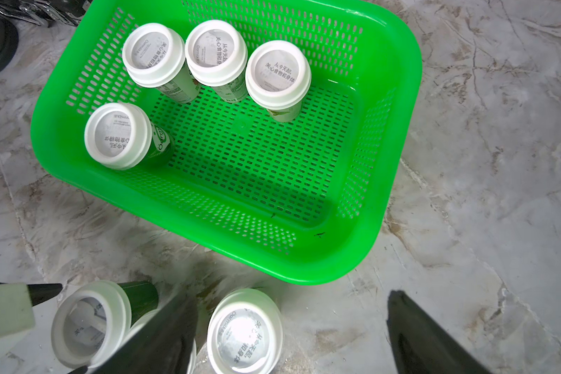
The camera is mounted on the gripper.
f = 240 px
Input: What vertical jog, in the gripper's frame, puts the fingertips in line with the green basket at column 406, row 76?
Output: 6.1 cm up
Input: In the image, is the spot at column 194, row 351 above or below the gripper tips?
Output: below
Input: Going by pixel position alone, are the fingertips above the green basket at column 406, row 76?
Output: no
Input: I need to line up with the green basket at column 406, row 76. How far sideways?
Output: 10.8 cm right
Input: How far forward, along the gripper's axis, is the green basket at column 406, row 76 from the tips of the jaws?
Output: 17.9 cm
